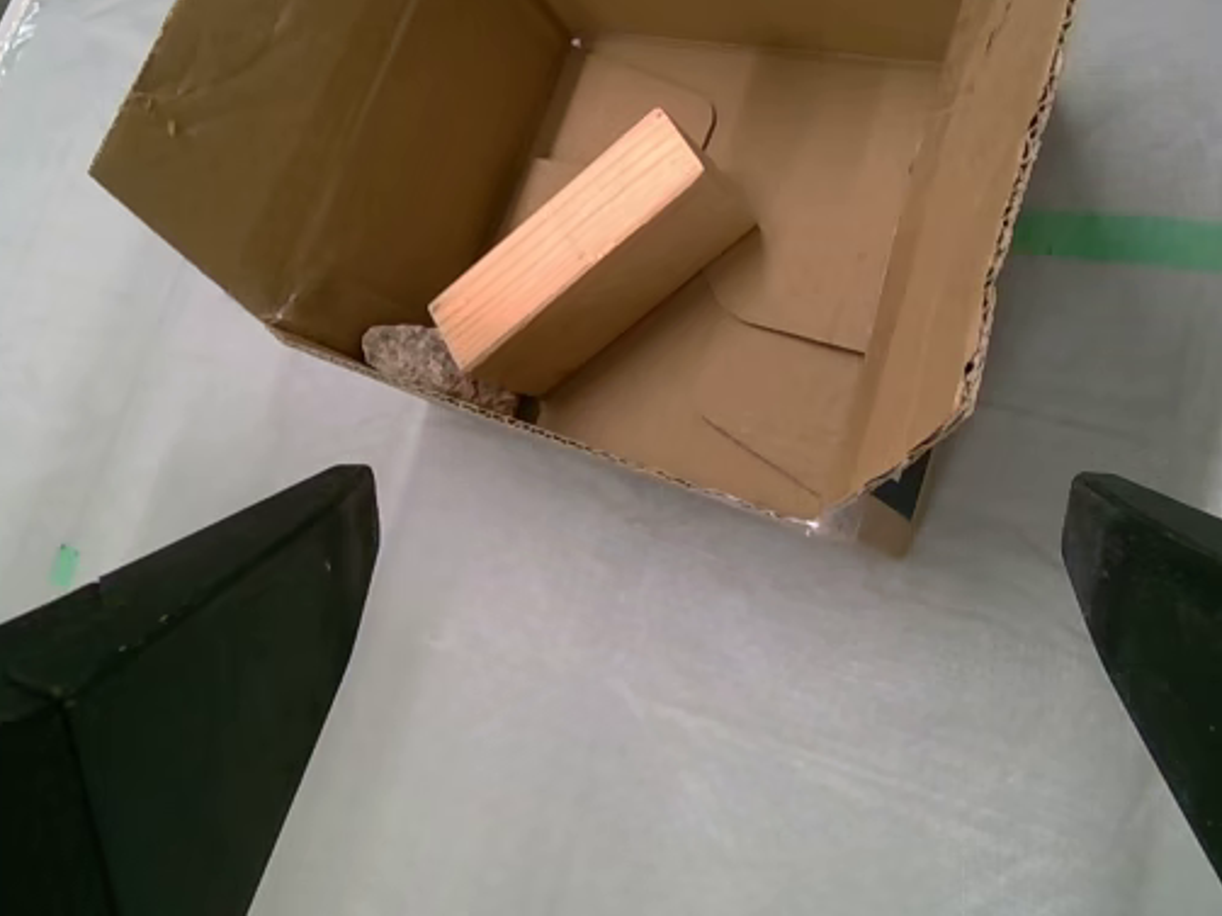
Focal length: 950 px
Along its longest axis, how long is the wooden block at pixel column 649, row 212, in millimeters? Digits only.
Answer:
121
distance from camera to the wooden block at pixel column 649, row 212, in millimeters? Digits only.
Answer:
346
